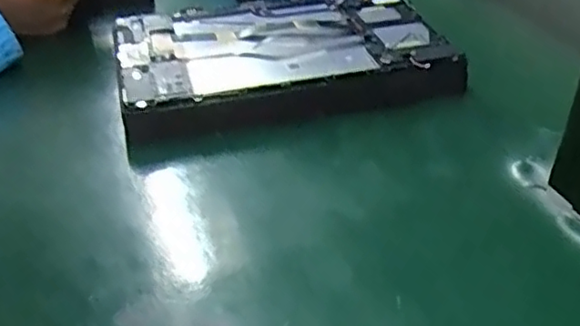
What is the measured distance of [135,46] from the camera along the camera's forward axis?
0.478 m

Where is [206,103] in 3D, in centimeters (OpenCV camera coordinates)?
(-5.3, -3.8, 41.1)

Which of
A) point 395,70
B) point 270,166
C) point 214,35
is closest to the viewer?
point 270,166

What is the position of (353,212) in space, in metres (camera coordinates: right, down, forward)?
(0.037, 0.029, 0.373)

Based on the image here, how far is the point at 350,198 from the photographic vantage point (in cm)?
38.1

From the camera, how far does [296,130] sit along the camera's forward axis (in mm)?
417

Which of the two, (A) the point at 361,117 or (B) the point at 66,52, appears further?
(B) the point at 66,52

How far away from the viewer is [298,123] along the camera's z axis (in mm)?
420

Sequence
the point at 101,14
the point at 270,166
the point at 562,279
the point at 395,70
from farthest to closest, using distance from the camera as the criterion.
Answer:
the point at 101,14 → the point at 395,70 → the point at 270,166 → the point at 562,279

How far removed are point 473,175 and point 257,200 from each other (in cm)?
13.1

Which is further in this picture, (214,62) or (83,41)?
(83,41)

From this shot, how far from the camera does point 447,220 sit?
36.3cm

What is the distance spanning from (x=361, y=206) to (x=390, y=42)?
0.155 metres

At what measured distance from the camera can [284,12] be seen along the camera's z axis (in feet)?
1.737

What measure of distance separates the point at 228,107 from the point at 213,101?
0.035ft

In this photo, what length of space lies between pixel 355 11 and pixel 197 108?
0.188 meters

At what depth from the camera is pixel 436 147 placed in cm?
40.4

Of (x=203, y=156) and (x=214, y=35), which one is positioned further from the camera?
(x=214, y=35)

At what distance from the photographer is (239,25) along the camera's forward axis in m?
0.512

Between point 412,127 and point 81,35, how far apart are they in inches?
12.03

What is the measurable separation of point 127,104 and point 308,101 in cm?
11.5

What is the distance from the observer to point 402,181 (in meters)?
0.388

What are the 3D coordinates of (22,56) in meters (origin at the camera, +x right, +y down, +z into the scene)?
(-0.210, -0.083, 0.514)
